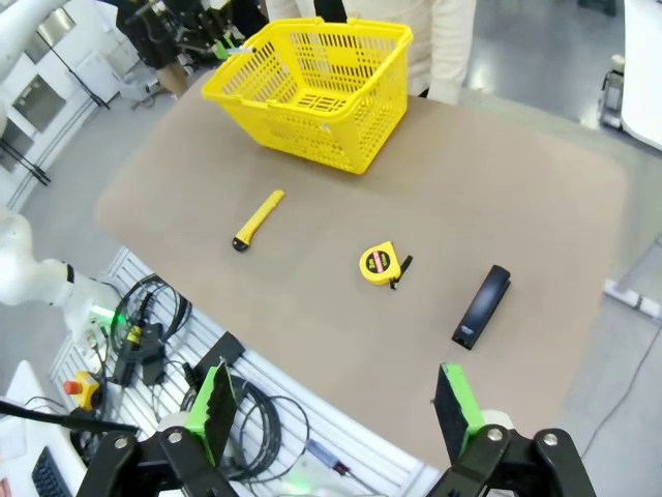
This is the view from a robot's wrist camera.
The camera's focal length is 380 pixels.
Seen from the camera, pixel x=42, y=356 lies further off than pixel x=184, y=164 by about 3 feet.
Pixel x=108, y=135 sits 10 feet from the camera.
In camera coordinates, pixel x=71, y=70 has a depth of 9 feet.
